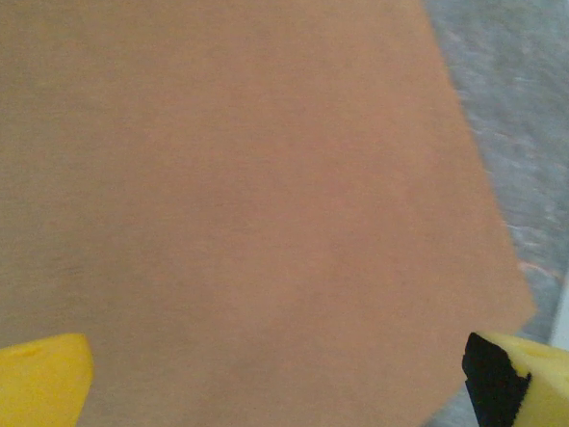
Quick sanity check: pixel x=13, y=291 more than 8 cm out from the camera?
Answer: Yes.
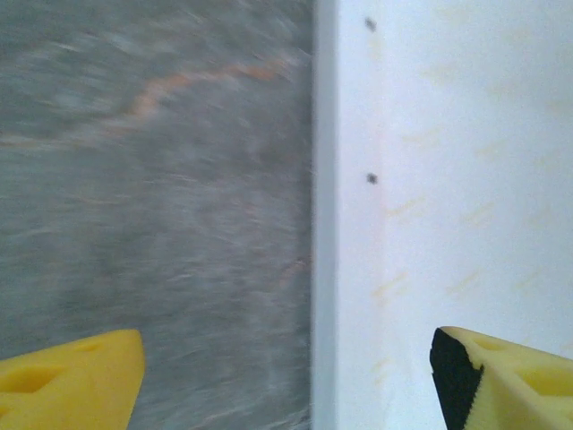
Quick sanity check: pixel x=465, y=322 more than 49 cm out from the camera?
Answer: No.
